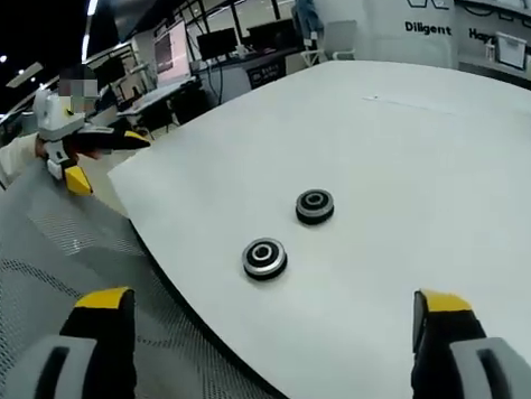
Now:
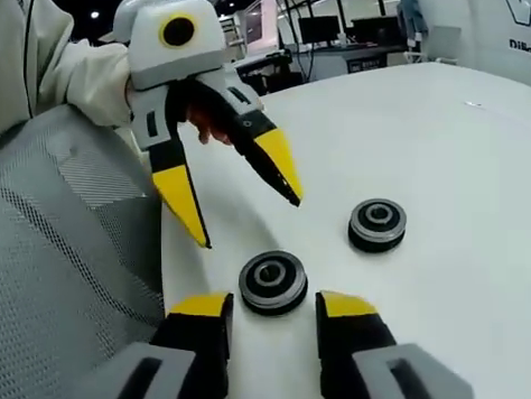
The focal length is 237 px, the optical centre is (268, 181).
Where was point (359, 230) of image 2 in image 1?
[303, 211]
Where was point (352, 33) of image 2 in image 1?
[249, 42]
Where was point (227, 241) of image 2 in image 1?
[214, 247]
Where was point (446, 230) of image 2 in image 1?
[361, 198]
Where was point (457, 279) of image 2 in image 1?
[377, 225]
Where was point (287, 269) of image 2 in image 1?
[272, 248]
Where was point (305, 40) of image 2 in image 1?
[204, 57]
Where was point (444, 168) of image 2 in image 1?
[351, 158]
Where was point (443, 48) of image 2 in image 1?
[339, 42]
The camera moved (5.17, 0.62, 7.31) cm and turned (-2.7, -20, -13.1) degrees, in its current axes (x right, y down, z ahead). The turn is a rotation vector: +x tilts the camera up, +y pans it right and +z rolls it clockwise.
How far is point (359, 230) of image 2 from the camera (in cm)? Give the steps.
Match in image 1: (303, 211)
Lens distortion: too large to triangulate
Depth: about 15.0 cm
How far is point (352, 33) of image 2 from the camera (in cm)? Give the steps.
Match in image 1: (249, 42)
Lens distortion: too large to triangulate
Depth: about 253.3 cm
